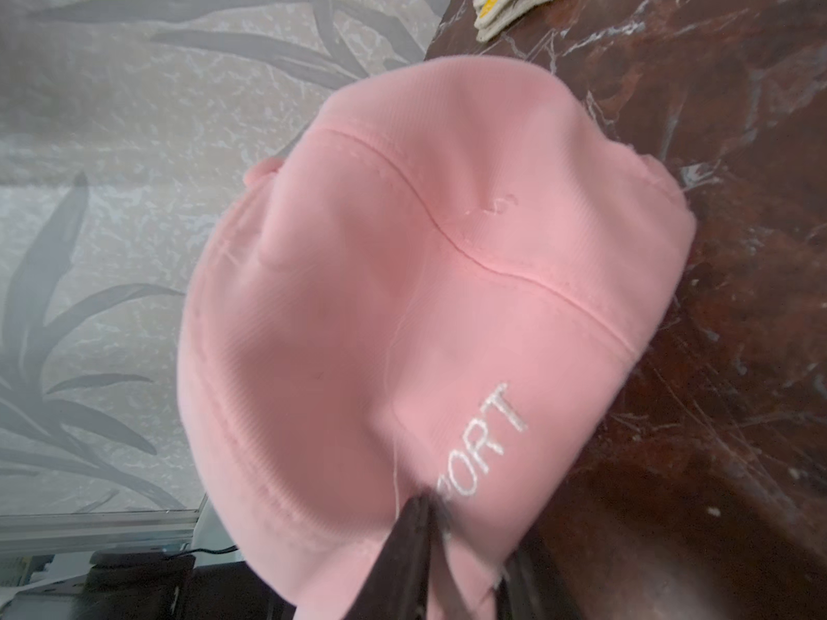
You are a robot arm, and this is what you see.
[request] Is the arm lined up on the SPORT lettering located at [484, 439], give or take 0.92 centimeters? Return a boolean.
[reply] False
